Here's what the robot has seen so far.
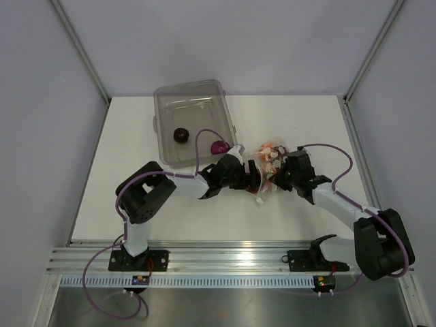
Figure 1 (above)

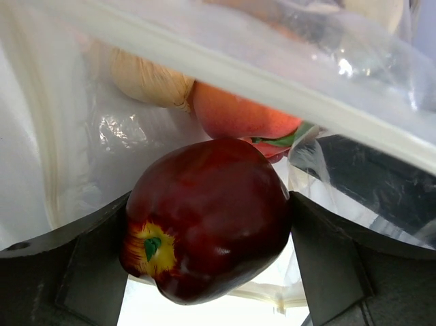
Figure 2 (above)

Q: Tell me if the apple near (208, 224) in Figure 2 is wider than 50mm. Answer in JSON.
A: {"value": true}
